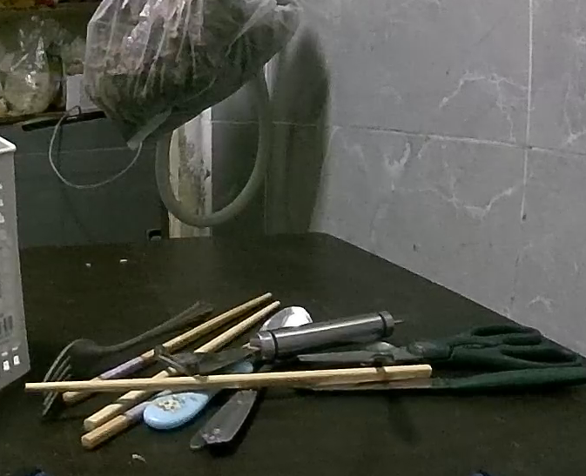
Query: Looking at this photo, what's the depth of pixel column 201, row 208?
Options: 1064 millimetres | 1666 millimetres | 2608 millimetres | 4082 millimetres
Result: 1064 millimetres
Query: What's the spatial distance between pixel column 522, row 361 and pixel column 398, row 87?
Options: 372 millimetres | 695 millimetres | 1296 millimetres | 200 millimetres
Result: 372 millimetres
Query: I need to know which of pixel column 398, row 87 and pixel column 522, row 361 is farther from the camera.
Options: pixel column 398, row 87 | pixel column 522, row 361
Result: pixel column 398, row 87
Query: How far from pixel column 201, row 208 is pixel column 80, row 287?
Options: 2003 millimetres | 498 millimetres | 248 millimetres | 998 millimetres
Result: 498 millimetres
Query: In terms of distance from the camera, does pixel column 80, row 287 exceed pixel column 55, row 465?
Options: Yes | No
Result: Yes
